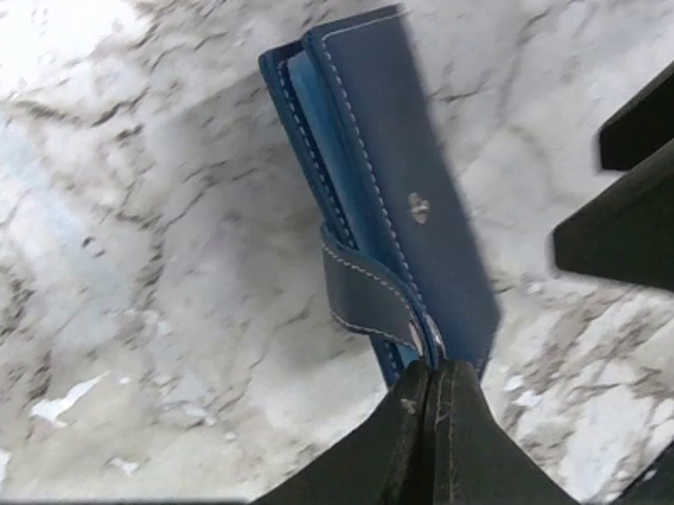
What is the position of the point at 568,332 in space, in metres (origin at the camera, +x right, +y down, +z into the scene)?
(0.093, 0.032, 0.281)

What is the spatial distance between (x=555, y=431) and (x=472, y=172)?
0.371 feet

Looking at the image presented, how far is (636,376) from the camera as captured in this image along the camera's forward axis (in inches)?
11.81

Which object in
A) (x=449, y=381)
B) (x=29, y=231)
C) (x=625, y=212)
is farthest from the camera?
(x=29, y=231)

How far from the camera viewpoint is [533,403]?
278mm

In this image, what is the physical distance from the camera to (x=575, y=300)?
0.28 metres

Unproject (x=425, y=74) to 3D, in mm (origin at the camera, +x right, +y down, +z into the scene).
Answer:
(30, -59, 243)

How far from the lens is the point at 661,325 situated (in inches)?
11.94

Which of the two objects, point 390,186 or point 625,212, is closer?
point 625,212

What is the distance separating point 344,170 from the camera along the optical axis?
17.4 centimetres

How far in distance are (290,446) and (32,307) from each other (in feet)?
0.28

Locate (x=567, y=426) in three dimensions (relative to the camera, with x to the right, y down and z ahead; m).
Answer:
(0.095, 0.072, 0.287)

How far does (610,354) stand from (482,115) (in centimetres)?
11.8

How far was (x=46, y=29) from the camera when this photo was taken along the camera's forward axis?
0.20 meters

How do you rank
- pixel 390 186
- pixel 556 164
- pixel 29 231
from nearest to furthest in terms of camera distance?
pixel 390 186 → pixel 29 231 → pixel 556 164

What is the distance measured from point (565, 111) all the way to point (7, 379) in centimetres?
20.1

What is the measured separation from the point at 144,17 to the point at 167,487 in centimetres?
13.3

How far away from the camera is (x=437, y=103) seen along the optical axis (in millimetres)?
246

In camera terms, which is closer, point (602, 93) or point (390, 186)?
point (390, 186)

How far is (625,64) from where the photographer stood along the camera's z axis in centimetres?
27.8

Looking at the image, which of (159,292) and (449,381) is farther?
(159,292)

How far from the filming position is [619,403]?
29.8 cm

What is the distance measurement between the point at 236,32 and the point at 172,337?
0.292ft
